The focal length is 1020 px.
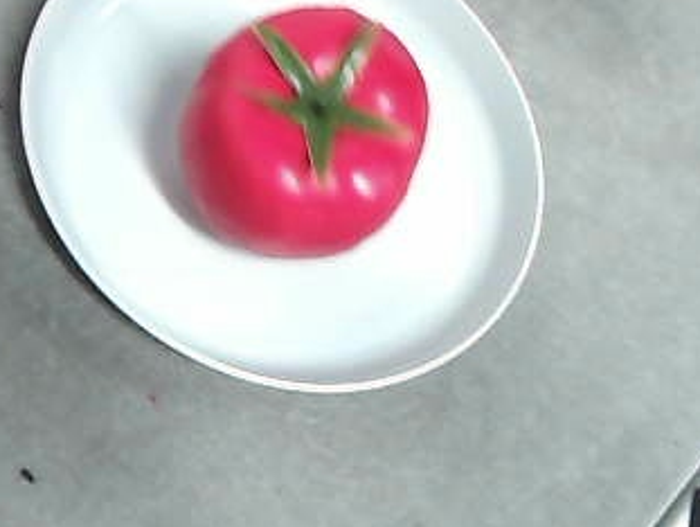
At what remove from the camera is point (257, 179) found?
305 mm

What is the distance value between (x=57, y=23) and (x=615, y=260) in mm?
227

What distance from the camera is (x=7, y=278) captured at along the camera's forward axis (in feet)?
1.03

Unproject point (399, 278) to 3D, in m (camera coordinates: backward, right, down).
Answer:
(-0.363, 0.018, 0.005)

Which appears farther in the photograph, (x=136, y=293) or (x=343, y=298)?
(x=343, y=298)

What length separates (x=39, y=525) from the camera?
0.29 metres

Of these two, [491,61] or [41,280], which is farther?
[491,61]

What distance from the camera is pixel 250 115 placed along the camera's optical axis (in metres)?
0.31

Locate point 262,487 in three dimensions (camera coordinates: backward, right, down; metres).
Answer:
(-0.320, -0.028, 0.071)

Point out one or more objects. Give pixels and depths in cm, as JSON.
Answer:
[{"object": "plate", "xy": [120, 68], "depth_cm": 35.2}]

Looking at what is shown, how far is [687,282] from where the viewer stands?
0.41 m

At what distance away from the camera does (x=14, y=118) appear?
335 mm

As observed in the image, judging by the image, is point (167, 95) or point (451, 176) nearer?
point (167, 95)

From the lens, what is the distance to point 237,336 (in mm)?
331

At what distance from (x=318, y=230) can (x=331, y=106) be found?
0.04 meters

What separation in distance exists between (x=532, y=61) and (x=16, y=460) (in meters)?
0.26

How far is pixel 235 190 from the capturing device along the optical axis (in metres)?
0.31

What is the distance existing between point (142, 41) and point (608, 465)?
0.736 feet
